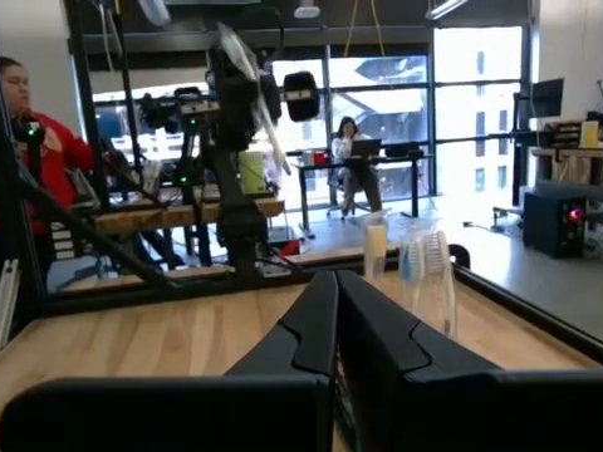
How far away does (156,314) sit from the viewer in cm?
67.1

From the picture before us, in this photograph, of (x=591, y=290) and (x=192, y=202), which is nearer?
(x=192, y=202)

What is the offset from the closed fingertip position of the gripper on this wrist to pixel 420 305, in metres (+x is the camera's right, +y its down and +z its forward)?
(0.072, 0.038, 0.176)

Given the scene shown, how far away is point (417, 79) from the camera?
184.61 inches

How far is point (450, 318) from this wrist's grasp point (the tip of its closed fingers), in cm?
21.2

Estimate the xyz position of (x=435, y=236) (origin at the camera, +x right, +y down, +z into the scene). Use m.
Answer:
(0.097, 0.008, 0.294)

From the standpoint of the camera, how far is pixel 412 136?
482.3 cm

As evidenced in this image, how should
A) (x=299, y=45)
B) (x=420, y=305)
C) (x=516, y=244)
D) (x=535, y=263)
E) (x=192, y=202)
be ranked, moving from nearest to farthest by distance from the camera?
1. (x=420, y=305)
2. (x=192, y=202)
3. (x=535, y=263)
4. (x=516, y=244)
5. (x=299, y=45)

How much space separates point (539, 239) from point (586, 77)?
276.9 cm

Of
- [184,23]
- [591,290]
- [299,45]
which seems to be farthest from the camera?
[299,45]

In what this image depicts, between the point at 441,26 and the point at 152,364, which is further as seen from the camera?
the point at 441,26

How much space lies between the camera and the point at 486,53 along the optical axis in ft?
15.622

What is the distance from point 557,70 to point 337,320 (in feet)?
18.885

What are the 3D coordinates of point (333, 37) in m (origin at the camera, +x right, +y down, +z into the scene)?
(0.354, -2.078, 4.444)

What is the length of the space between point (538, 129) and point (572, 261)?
1325 millimetres

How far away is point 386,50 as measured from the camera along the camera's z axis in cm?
455.3

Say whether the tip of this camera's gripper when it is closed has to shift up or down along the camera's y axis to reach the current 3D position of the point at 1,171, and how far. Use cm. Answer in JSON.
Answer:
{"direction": "up", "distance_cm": 10.2}

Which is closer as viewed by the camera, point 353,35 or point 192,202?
point 192,202

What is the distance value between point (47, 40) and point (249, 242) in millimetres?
3378

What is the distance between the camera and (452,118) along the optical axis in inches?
190.99

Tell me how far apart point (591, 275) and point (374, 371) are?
323.3 cm

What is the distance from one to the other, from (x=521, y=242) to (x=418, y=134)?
190.9 cm

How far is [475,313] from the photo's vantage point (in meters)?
0.585

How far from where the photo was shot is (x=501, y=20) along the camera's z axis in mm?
4700

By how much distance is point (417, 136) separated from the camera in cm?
483.5

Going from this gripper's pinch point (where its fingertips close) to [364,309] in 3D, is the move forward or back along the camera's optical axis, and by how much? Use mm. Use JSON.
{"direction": "back", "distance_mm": 28}

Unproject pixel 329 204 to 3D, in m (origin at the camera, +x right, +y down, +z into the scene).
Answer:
(0.305, -0.238, 4.391)
